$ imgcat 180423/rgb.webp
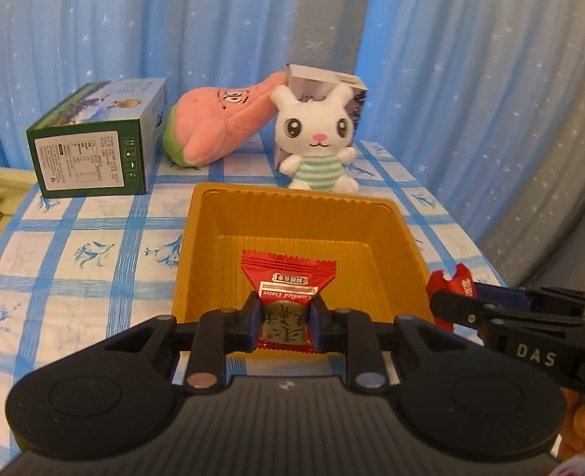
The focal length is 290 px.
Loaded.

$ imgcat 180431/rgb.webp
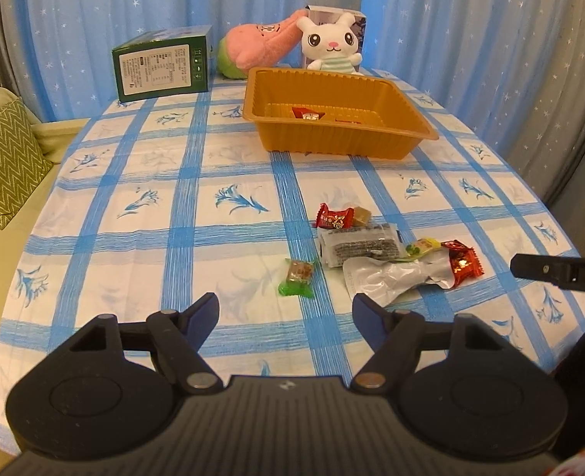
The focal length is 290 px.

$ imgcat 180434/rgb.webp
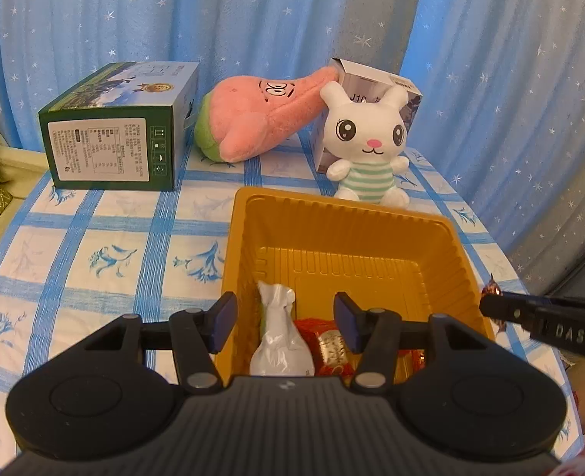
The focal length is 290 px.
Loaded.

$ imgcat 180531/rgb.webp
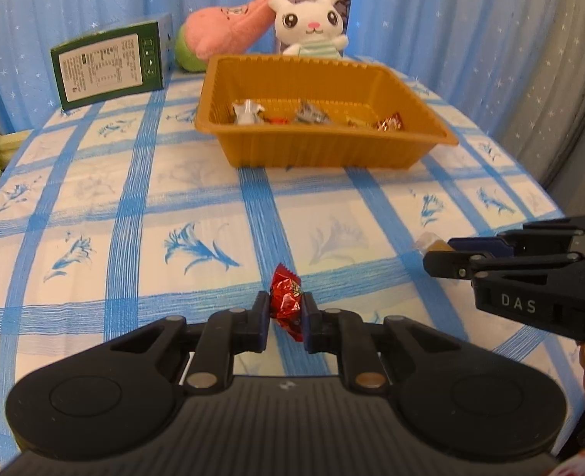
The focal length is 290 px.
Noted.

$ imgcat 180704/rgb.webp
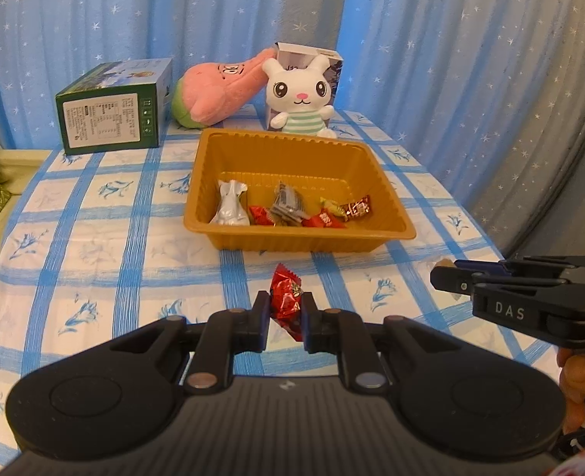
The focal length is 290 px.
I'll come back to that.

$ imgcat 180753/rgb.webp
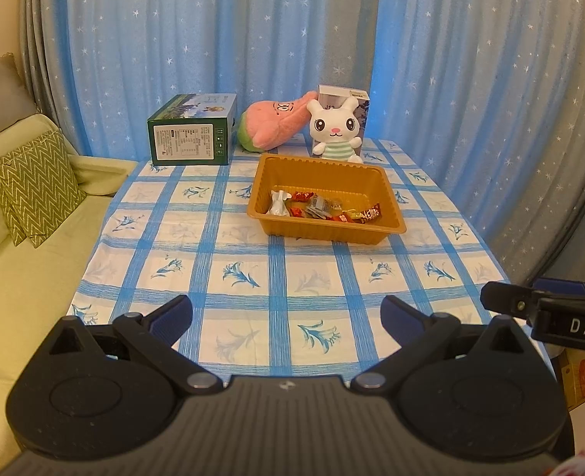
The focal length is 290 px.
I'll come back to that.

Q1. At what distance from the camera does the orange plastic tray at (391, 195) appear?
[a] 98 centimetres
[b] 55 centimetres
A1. b

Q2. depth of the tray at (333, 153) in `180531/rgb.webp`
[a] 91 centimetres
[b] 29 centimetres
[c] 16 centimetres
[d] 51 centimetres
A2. b

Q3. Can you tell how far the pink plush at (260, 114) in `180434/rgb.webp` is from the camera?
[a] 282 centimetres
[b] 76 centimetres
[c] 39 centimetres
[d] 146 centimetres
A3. c

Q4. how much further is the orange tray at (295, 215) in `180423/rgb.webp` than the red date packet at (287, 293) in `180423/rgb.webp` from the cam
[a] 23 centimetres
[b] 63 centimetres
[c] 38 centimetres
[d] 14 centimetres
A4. a

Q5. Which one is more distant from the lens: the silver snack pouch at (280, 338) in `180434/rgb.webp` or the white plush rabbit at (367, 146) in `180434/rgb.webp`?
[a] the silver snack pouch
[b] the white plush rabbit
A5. b

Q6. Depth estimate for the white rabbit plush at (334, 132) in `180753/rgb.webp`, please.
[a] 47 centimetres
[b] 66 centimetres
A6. b

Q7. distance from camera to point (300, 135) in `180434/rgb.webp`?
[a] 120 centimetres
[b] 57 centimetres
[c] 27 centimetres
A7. b

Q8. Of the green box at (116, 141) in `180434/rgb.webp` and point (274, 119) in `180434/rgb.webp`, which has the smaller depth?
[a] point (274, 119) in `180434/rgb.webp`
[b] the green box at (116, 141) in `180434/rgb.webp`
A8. b

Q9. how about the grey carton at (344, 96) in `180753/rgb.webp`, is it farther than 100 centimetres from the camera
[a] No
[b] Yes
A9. a

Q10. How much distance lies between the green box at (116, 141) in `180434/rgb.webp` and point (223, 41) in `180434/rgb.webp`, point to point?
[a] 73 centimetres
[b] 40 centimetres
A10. b

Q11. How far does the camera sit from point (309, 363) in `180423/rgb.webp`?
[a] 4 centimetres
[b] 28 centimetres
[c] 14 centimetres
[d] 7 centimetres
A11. b

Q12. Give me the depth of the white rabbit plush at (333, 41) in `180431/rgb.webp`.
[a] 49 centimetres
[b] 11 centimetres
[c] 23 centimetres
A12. a

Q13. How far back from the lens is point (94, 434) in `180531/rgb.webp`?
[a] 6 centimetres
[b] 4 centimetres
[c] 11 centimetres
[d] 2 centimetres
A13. b

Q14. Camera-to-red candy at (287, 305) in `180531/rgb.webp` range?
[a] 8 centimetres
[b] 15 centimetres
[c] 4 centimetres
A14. b

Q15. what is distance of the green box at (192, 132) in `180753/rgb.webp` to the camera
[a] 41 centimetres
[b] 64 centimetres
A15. b

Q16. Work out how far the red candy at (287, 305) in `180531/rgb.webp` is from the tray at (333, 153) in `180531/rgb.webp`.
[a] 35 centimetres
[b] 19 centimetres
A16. b

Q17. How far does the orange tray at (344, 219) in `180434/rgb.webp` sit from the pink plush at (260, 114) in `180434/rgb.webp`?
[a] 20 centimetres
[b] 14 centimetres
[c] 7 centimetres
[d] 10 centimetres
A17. a

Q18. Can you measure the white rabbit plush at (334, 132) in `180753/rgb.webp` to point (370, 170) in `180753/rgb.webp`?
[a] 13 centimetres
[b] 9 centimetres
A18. a

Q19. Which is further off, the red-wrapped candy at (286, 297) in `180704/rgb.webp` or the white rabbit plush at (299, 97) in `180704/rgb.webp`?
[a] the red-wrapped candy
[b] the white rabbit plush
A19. b

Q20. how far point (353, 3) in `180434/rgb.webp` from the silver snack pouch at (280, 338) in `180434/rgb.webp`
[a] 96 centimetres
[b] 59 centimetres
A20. b

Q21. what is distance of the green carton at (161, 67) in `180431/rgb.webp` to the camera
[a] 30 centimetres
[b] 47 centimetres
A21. b

